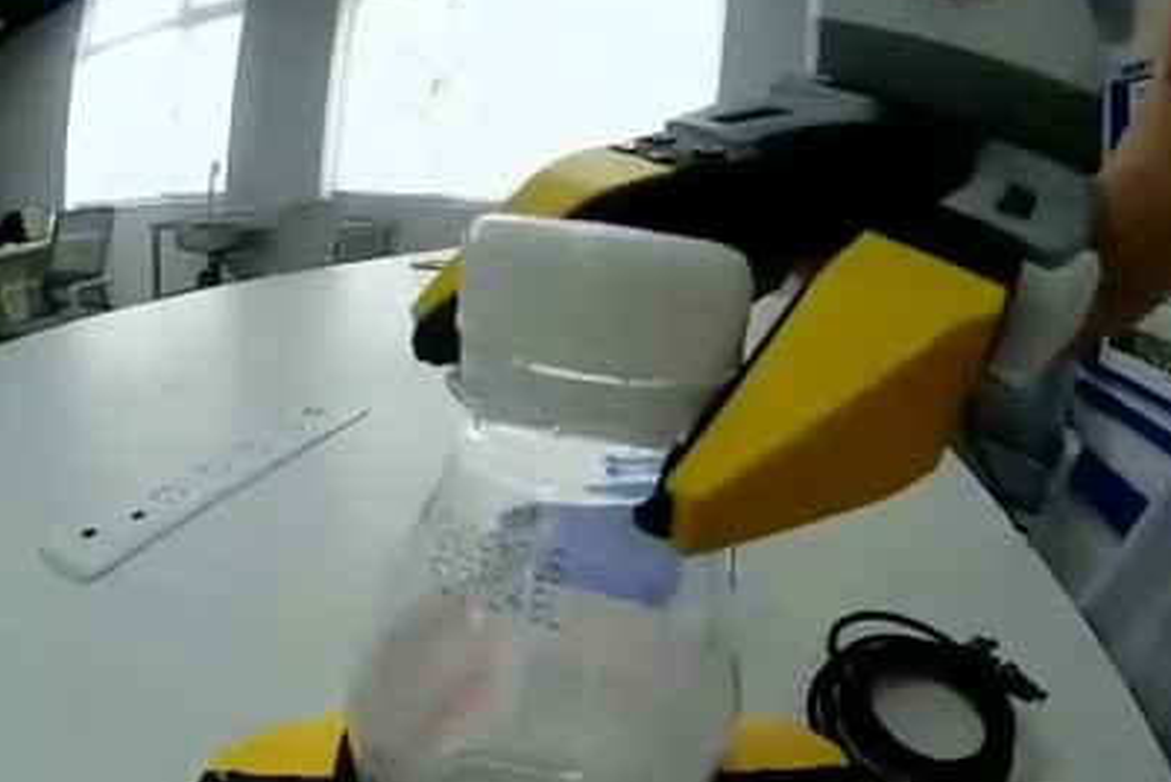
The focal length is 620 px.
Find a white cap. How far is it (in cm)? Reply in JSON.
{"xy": [601, 329], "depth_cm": 5.6}
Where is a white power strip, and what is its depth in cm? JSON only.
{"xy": [92, 543], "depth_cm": 27.2}
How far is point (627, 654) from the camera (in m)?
0.07
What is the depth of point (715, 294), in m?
0.06
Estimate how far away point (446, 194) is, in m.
2.56
